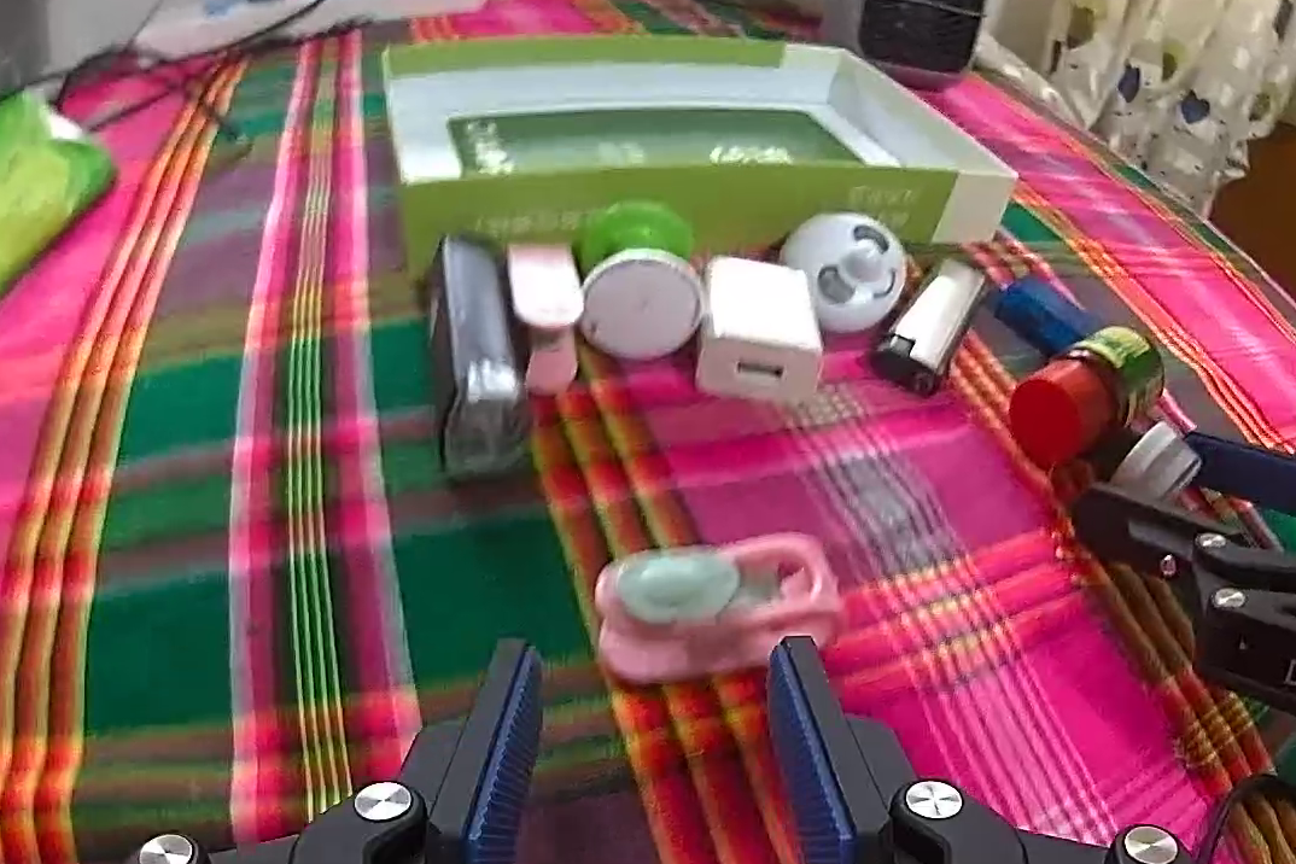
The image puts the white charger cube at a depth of 19.3 centimetres.
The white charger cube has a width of 3.1 centimetres.
